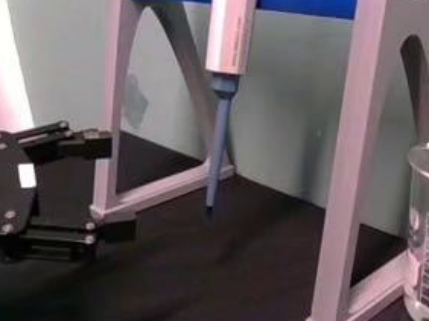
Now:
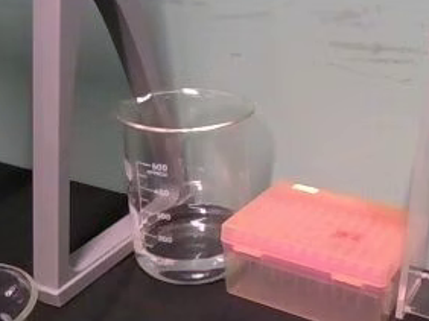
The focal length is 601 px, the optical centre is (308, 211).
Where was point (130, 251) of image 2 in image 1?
[398, 296]
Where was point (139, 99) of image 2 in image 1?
[427, 145]
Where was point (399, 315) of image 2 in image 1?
out of view
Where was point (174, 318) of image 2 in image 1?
out of view
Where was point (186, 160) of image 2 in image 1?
out of view
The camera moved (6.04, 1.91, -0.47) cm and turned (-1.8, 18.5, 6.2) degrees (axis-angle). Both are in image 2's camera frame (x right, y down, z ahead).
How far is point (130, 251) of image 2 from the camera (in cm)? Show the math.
Same point in image 1: (398, 296)
Lens distortion: small
Without the rotation = (398, 296) rotated by (1.8, -18.5, -6.2) degrees = (210, 277)
Disparity in x = 210 - 130 = 80 px
Pixels from centre = 210 - 308 = -98 px
Depth = (focal length · move right - pixels from centre · move ahead) / disparity = (601 · 6.04 - (-98) · (-0.47)) / 80 = (3630.04 - 46.06) / 80 = 3583.98 / 80 = 44.8 cm
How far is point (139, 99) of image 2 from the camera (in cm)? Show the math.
Same point in image 1: (427, 145)
Lens distortion: small
Without the rotation = (427, 145) rotated by (1.8, -18.5, -6.2) degrees = (223, 125)
Disparity in x = 223 - 139 = 84 px
Pixels from centre = 223 - 308 = -85 px
Depth = (focal length · move right - pixels from centre · move ahead) / disparity = (601 · 6.04 - (-85) · (-0.47)) / 84 = (3630.04 - 39.95) / 84 = 3590.09 / 84 = 42.7 cm
